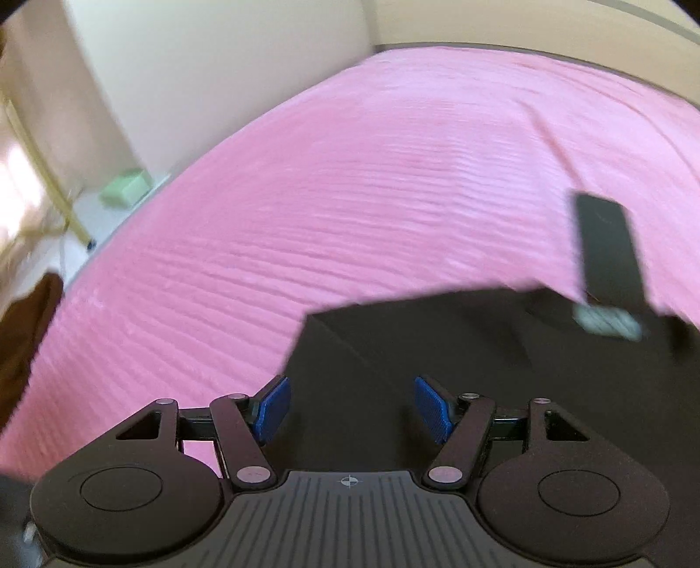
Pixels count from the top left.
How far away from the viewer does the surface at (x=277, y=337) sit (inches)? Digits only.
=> 6.6
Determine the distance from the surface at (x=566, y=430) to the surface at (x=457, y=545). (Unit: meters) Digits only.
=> 0.053
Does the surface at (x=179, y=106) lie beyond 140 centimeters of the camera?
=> no
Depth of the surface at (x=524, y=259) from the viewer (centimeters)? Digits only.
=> 16.3
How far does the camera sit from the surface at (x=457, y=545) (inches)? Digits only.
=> 1.5
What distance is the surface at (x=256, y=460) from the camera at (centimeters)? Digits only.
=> 6.2
